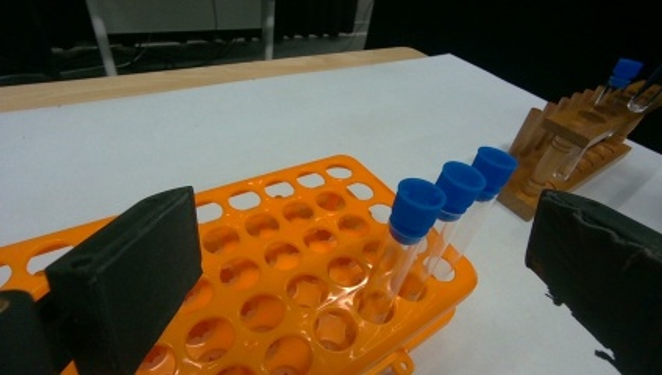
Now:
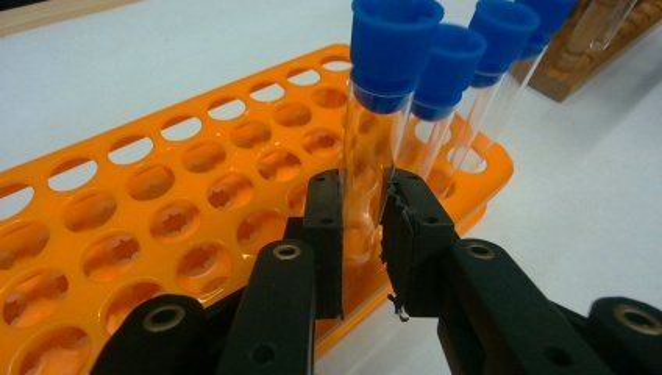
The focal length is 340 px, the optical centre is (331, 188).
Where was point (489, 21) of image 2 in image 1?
[451, 181]
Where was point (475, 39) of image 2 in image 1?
[439, 195]
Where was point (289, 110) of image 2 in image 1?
[296, 206]
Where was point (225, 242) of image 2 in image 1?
[230, 318]
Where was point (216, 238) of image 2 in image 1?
[222, 313]
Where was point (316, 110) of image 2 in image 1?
[318, 209]
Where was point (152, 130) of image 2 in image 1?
hidden
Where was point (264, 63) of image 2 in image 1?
[277, 155]
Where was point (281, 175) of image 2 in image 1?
[282, 263]
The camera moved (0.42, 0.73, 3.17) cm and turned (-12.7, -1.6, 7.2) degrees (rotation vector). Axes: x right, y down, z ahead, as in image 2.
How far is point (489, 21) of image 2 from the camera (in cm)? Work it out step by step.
Match in image 1: (451, 181)
Lens distortion: small
With the camera's turn undone = (451, 181) rotated by (12.7, 1.6, -7.2) degrees = (459, 87)
Shift in y = 87 - 21 = 66 px
Pixels from centre = 87 - 188 = -101 px
Depth = (focal length × move down - pixels from centre × move ahead) / shift = (340 × 0.73 - (-101) × 3.17) / 66 = (248.2 - (-320.17)) / 66 = 568.37 / 66 = 8.6 cm
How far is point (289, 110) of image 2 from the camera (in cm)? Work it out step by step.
Match in image 1: (296, 206)
Lens distortion: small
With the camera's turn undone = (296, 206) rotated by (12.7, 1.6, -7.2) degrees = (303, 134)
Shift in y = 134 - 110 = 24 px
Pixels from centre = 134 - 188 = -54 px
Depth = (focal length × move down - pixels from centre × move ahead) / shift = (340 × 0.73 - (-54) × 3.17) / 24 = (248.2 - (-171.18)) / 24 = 419.38 / 24 = 17.5 cm
